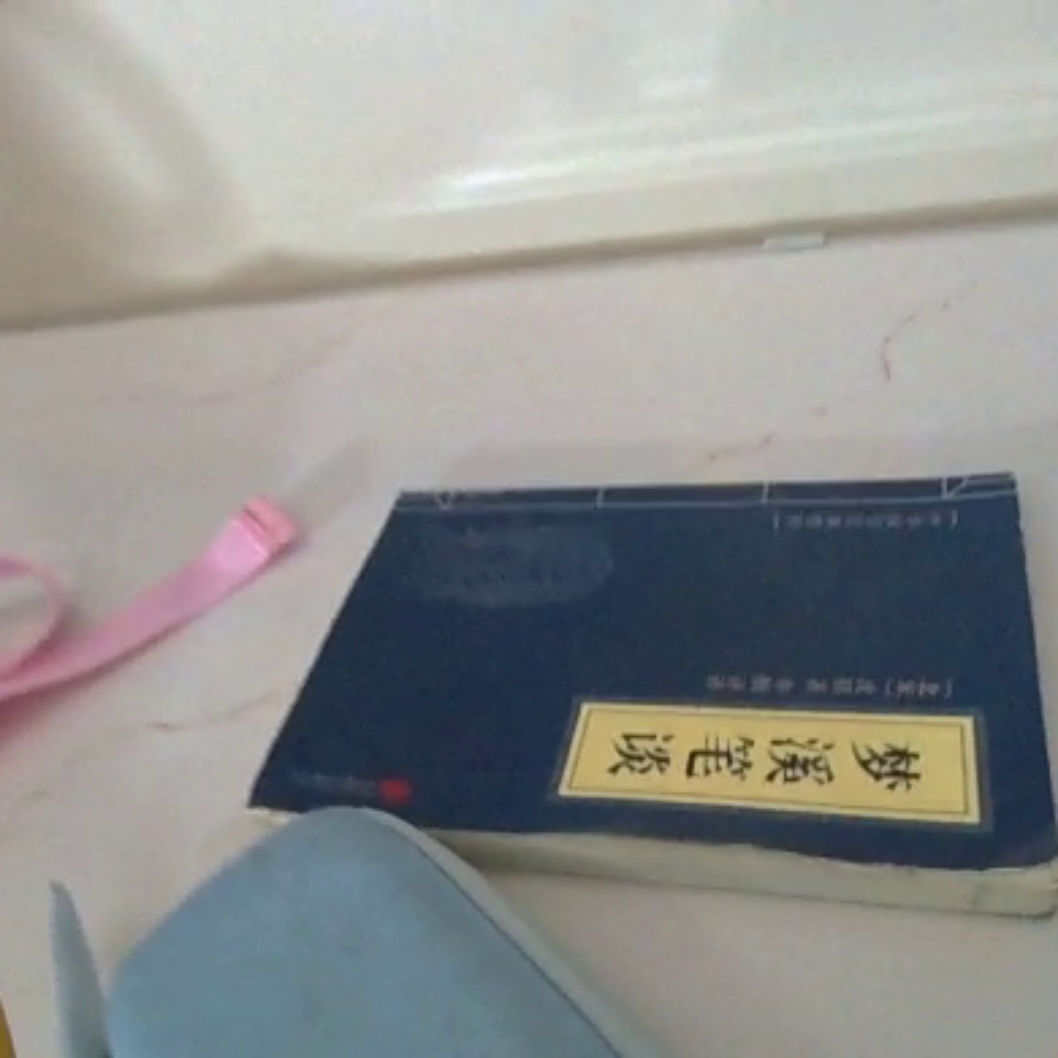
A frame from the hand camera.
Someone directly behind the camera, looking where it looks, wants to face the dark blue book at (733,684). Should they turn left or right?
(A) left
(B) right
(B)
To grab the dark blue book, should the gripper move toward the right or left side of the image?
(A) right
(B) left
(A)
